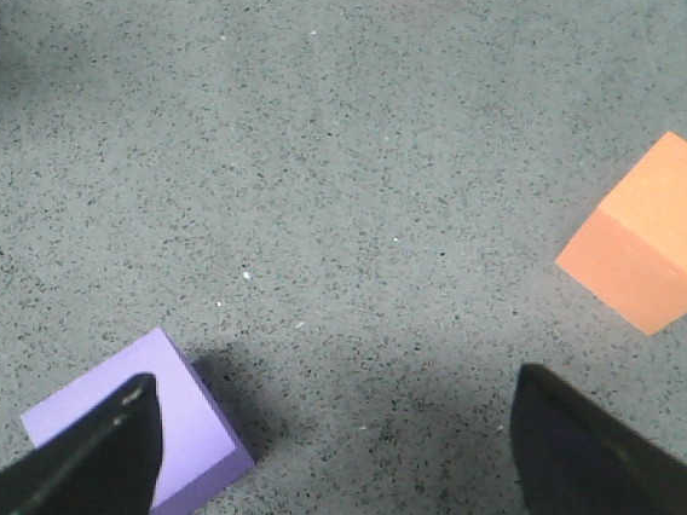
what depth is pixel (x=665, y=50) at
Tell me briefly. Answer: Depth: 38.9 centimetres.
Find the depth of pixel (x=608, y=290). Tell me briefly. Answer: Somewhere near 30.6 centimetres.
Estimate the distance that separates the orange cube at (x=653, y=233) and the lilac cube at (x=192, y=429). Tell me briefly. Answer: About 21.1 centimetres.
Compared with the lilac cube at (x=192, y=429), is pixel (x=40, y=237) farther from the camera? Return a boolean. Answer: true
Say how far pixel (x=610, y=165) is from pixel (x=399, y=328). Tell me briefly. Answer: My estimate is 16.2 centimetres.
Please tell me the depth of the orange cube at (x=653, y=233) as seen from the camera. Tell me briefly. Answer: Roughly 26.5 centimetres.
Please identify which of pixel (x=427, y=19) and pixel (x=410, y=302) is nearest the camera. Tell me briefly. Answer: Pixel (x=410, y=302) is closest.
